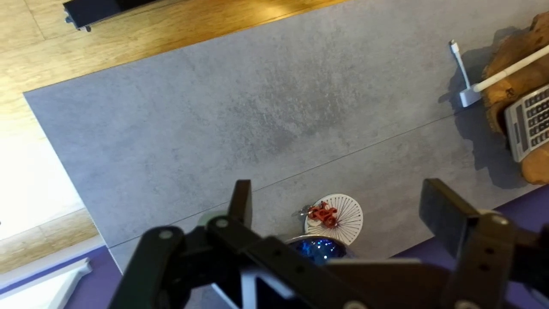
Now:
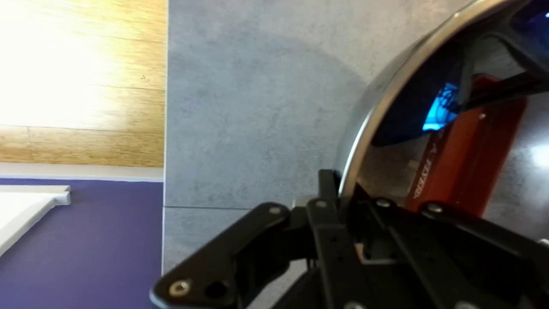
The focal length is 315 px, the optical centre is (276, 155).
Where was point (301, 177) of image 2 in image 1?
[185, 193]
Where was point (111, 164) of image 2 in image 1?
hidden
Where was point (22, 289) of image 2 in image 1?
out of view
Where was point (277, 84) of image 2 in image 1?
[136, 148]
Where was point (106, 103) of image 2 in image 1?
hidden
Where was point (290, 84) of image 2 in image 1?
[144, 144]
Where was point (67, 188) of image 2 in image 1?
[86, 259]
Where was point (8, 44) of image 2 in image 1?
out of view
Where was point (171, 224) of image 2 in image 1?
[119, 256]
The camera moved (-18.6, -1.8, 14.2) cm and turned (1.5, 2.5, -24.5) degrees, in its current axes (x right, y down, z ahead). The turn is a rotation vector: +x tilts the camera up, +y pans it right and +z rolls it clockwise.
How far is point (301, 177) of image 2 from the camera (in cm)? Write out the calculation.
In image 1: (185, 193)
Lens distortion: small
With the camera's turn undone = (185, 193) rotated by (-1.5, -2.5, 24.5) degrees = (161, 157)
Parallax in x = 161 - 301 = -140 px
Pixels from centre = 161 - 276 = -115 px
Depth = (focal length * move right - pixels from centre * move ahead) / parallax = (315 * (-18.6) - (-115) * 14.2) / (-140) = (-5859 - (-1633)) / (-140) = -4226 / (-140) = 30.2 cm
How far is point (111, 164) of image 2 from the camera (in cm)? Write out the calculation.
In image 1: hidden, so can't triangulate
Depth: about 100.9 cm
